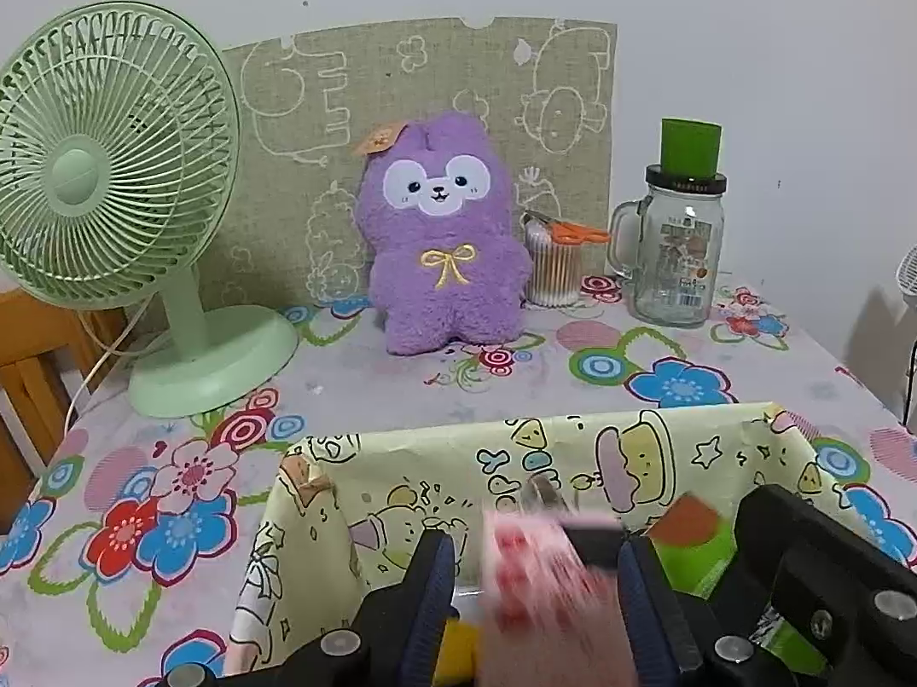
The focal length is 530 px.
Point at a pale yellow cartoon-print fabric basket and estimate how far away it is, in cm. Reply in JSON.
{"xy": [390, 464], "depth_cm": 18.5}
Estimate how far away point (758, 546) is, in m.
0.096
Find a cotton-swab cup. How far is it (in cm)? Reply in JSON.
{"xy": [556, 268], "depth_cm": 47.4}
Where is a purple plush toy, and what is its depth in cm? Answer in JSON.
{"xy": [445, 242], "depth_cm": 39.6}
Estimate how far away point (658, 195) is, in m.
0.411
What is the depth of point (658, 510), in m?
0.213
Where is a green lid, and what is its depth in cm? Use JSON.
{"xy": [691, 149], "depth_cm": 38.1}
